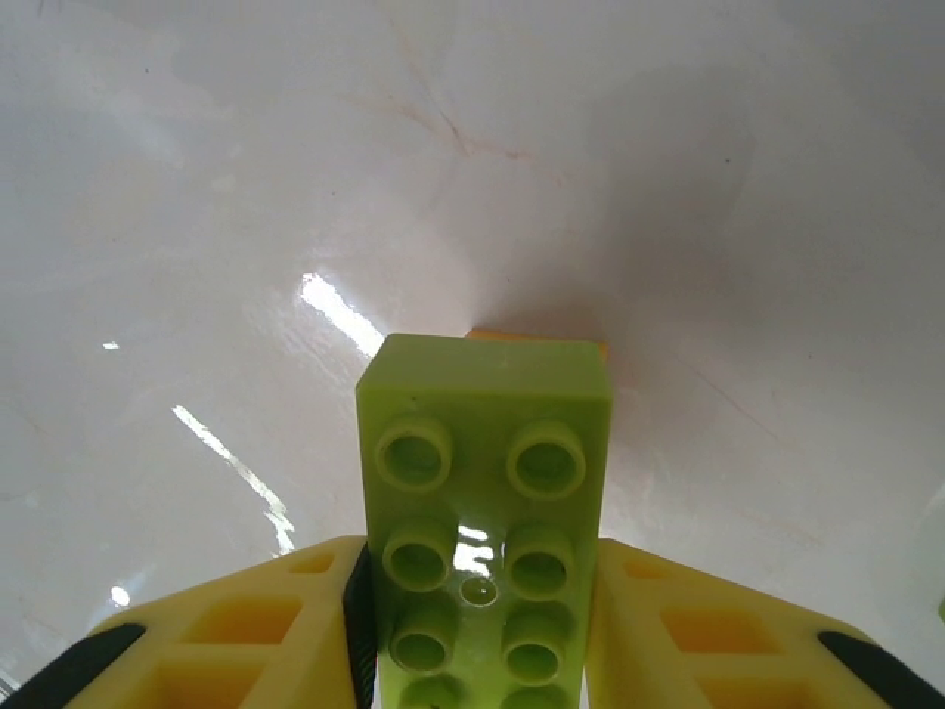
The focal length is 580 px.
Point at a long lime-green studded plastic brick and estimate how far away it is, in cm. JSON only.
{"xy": [483, 435], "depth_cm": 7.3}
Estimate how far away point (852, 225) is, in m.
0.107
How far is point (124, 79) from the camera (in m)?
0.138
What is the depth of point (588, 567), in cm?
7.8
